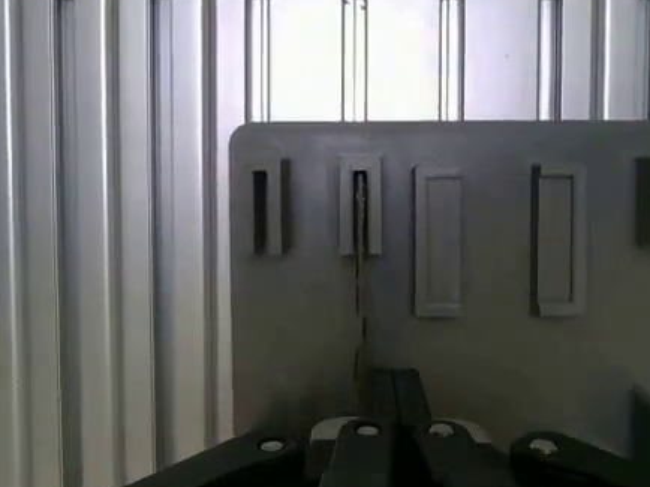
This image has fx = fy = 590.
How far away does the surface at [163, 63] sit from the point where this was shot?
~24.2 cm
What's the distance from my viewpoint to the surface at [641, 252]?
~23.0 cm
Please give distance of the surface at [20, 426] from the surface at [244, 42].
~18.5 cm
